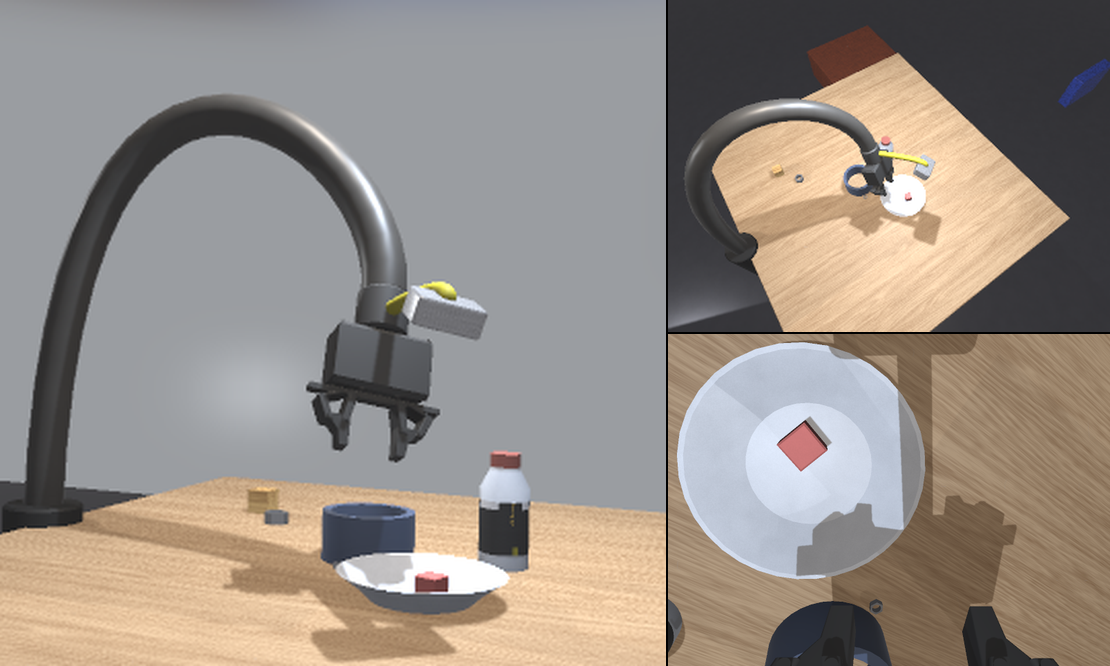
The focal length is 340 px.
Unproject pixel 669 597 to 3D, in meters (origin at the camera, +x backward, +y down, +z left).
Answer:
(-0.233, 0.068, 0.152)

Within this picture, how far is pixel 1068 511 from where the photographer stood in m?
0.277

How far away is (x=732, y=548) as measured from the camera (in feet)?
0.681

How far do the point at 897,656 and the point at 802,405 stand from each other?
21.7 cm

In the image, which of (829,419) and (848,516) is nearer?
(829,419)

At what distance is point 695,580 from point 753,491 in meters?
0.078

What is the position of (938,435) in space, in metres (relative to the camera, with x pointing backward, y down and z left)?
(-0.235, -0.045, -0.035)

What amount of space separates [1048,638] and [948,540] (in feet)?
0.505

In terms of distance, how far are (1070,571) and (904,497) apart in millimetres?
180

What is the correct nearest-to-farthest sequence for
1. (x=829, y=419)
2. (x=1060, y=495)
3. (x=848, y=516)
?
1. (x=829, y=419)
2. (x=848, y=516)
3. (x=1060, y=495)

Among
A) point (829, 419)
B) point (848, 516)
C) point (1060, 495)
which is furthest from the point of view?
point (1060, 495)

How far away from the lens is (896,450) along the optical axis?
21.8cm

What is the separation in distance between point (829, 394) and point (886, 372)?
40 mm

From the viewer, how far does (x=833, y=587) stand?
0.256 metres

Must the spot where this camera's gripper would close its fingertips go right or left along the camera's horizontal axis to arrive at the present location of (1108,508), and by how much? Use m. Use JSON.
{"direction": "right", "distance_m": 0.177}

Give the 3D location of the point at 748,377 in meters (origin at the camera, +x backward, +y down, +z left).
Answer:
(-0.185, -0.067, 0.077)

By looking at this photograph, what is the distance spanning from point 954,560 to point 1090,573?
5.26 inches

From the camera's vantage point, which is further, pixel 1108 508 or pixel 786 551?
pixel 1108 508

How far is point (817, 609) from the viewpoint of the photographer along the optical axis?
0.250 meters

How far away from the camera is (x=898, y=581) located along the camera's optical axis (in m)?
0.265

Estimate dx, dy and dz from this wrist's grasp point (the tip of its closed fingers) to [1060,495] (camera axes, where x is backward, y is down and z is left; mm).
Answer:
(-138, -51, -130)

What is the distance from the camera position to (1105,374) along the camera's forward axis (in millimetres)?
246

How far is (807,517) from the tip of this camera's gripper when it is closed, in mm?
122

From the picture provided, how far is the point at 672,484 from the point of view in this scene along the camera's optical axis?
21.1 centimetres

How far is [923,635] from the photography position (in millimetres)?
287
